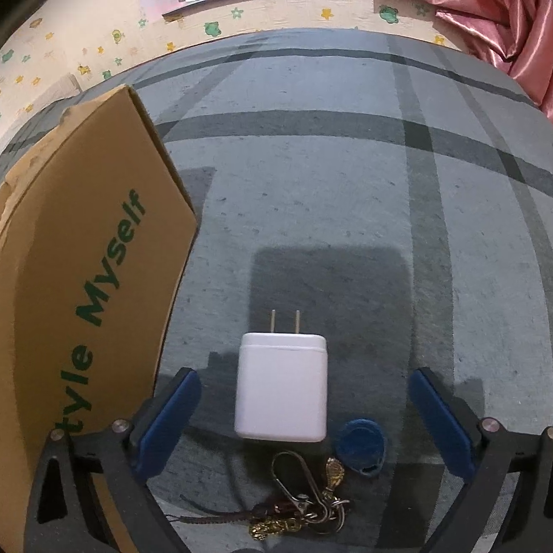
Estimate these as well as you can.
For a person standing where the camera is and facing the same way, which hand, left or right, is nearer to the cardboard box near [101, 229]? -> Left.
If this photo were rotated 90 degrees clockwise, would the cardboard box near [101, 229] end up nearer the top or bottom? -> Top.
